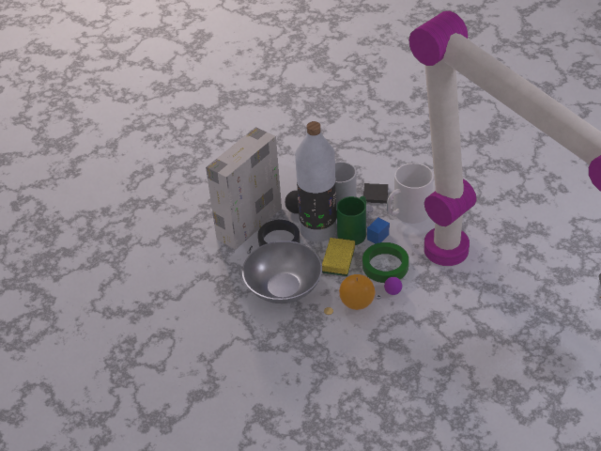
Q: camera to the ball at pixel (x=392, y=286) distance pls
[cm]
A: 212 cm, roughly.
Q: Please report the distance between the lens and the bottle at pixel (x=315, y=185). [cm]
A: Somewhere near 215 cm.
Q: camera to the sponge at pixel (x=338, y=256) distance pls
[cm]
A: Depth: 220 cm.
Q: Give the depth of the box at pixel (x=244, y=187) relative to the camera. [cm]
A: About 219 cm.
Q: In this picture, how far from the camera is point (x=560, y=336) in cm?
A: I'd say 204 cm.
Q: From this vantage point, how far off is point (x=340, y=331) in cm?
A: 208 cm.
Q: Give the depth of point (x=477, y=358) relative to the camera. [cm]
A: I'd estimate 201 cm.
